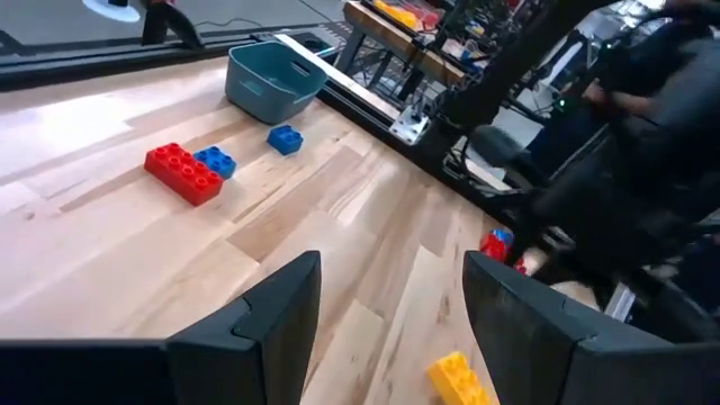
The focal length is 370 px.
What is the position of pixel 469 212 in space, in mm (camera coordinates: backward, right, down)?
(-606, 179, 11)

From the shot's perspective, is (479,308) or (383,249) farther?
(383,249)

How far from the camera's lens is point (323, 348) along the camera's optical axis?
0.293m

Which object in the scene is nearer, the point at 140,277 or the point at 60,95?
the point at 140,277

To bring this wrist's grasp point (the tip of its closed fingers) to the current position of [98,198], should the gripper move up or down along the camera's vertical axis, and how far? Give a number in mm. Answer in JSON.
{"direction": "up", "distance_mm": 25}

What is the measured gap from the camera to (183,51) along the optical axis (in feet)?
1.621

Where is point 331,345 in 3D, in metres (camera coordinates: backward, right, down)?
(-0.298, -0.025, 0.115)

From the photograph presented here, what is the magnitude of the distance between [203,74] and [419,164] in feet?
1.192

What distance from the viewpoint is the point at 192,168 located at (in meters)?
0.341

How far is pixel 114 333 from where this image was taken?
228 millimetres

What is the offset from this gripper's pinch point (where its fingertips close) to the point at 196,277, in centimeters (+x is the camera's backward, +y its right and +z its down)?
(-17.4, -14.0, 3.7)

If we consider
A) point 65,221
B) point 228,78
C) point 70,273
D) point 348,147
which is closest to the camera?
point 70,273

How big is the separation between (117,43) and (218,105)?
2016 millimetres

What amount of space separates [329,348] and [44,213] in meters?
0.234

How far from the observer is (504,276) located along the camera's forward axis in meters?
0.086

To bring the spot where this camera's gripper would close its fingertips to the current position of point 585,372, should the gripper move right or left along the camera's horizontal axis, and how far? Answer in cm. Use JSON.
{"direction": "right", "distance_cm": 2.6}

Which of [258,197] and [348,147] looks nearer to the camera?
[258,197]

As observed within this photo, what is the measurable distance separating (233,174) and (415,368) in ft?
0.870

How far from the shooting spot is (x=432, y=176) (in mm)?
634

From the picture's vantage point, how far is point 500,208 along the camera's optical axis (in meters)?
0.627

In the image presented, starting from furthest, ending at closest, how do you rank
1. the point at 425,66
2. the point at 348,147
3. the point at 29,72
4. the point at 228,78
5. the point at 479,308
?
the point at 425,66
the point at 348,147
the point at 228,78
the point at 29,72
the point at 479,308

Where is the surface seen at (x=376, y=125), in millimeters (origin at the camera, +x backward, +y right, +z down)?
(-629, 24, -138)

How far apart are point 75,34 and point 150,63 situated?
6.394 ft

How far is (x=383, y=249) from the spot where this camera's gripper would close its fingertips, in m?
0.314

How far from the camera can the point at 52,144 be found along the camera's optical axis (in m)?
0.305

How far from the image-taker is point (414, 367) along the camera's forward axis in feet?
1.062

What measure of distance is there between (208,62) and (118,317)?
42.1cm
